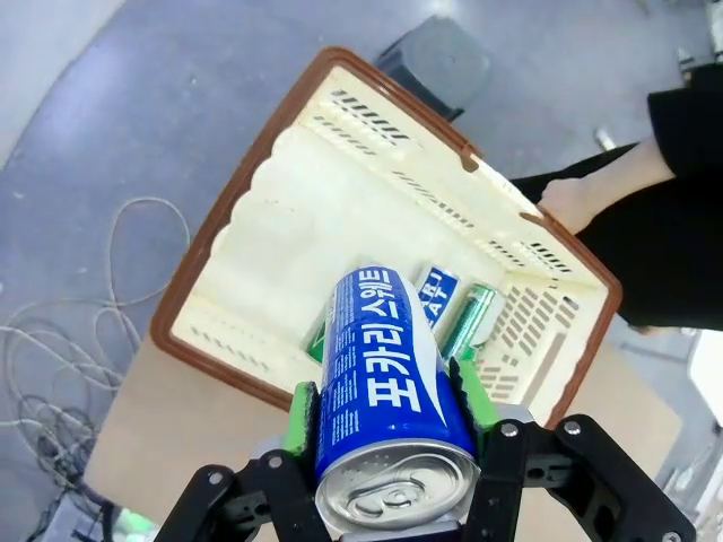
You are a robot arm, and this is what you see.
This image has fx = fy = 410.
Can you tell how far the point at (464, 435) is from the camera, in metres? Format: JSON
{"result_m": 0.108}
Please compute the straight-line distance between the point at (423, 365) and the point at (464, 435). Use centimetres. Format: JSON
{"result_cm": 3.1}
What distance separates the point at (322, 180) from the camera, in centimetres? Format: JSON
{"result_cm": 49.9}
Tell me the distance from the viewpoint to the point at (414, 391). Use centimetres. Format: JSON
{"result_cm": 11.9}
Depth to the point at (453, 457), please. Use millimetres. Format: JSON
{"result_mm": 101}
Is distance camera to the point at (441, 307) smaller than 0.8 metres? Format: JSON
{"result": true}
